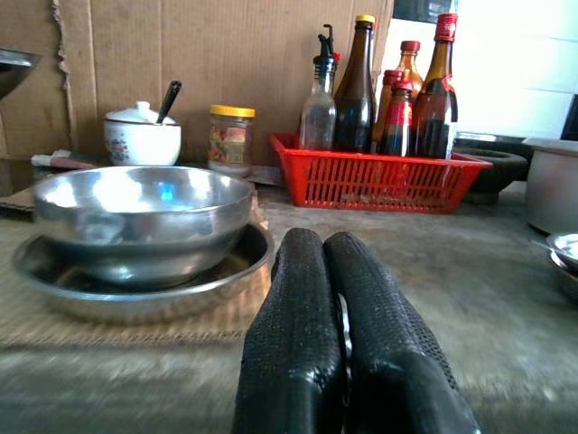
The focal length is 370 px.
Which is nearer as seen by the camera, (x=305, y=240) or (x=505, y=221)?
(x=305, y=240)

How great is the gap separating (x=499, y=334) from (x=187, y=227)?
0.742 feet

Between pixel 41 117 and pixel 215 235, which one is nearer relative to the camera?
pixel 215 235

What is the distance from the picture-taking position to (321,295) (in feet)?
0.220

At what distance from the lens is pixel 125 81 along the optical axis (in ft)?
2.113

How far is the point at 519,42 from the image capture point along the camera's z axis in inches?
28.93

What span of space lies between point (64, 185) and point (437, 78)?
0.498 m

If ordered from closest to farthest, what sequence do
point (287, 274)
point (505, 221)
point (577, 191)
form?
point (287, 274), point (577, 191), point (505, 221)

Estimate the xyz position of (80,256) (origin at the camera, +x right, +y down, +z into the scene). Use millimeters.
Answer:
(-125, 26, 222)

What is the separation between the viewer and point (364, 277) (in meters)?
0.073

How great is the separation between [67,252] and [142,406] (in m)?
0.105

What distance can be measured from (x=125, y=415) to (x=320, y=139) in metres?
0.410

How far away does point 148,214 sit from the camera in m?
0.208

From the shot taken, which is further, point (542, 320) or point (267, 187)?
point (267, 187)

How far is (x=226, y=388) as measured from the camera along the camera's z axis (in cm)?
18.9

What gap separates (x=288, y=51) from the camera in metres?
0.656

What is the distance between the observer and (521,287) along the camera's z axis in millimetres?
332

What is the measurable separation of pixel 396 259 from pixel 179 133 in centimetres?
41.1

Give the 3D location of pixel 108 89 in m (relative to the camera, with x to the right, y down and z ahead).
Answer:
(-0.314, -0.216, 0.645)

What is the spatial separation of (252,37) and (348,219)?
0.379 m

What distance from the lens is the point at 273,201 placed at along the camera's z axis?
54.3 centimetres

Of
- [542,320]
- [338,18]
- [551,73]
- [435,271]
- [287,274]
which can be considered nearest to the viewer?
[287,274]

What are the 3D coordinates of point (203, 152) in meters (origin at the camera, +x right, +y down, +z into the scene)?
(-0.159, -0.114, 0.695)
